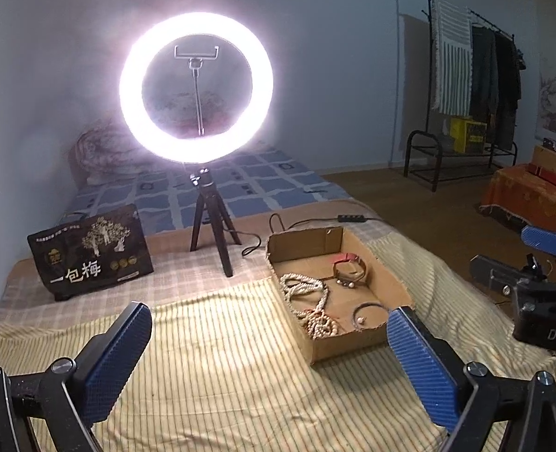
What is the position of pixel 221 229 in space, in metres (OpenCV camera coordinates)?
(-0.107, 0.006, 0.538)

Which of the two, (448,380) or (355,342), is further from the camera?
(355,342)

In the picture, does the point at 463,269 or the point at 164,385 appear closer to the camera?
the point at 164,385

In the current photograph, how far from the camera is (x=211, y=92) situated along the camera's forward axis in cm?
43.8

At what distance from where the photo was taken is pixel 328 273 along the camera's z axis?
1.734ft

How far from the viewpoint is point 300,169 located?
1181 millimetres

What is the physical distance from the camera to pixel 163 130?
42.8cm

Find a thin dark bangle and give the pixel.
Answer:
[368,311]

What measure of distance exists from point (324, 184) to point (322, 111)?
1.07m

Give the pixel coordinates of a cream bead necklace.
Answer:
[310,299]

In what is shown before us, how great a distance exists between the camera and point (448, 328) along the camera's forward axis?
0.39m

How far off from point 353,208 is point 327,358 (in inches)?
20.20

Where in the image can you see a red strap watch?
(352,266)

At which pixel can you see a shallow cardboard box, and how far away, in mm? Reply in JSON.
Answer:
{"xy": [387, 278], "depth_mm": 440}

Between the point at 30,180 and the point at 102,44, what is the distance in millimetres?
1020

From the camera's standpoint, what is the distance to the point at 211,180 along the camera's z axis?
0.52 m

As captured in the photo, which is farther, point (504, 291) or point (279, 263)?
point (279, 263)

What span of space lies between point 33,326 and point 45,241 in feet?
0.54

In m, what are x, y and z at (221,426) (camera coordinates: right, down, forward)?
(-0.063, 0.235, 0.272)

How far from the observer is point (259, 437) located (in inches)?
10.32

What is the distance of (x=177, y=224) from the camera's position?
74.6cm
